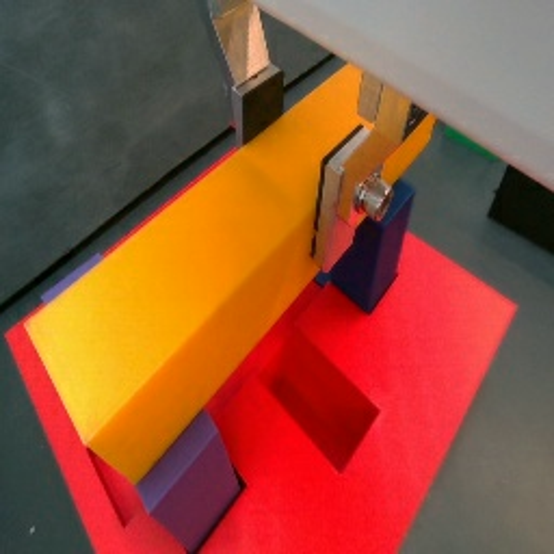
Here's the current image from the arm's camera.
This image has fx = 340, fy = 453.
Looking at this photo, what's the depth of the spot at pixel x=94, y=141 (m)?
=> 0.337 m.
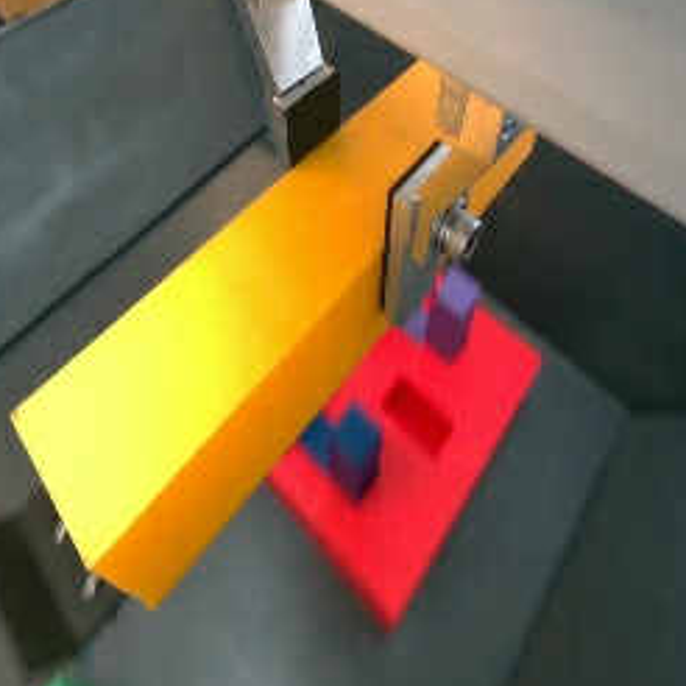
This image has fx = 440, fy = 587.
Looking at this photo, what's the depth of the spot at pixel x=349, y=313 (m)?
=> 0.139 m.
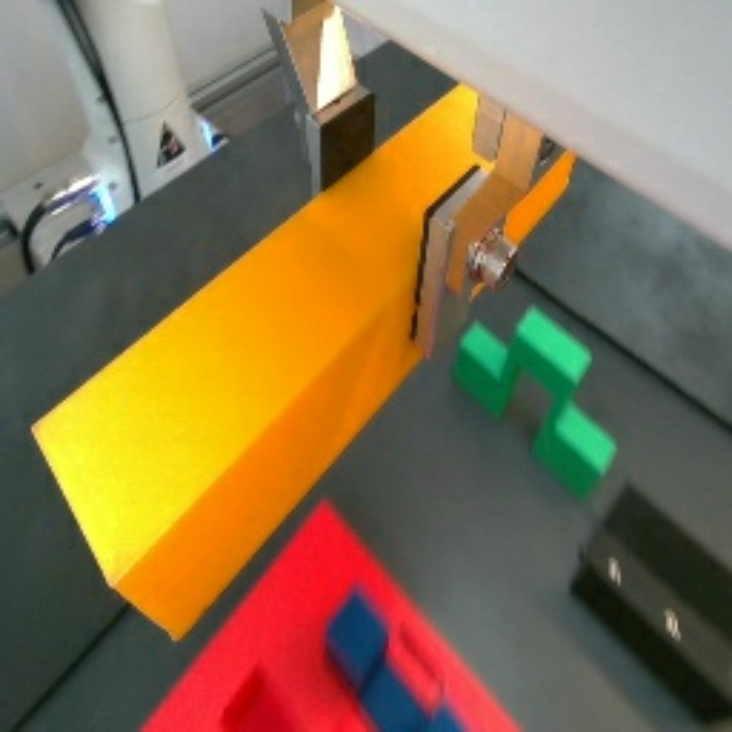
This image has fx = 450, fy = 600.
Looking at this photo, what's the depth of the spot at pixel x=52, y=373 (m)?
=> 0.346 m.
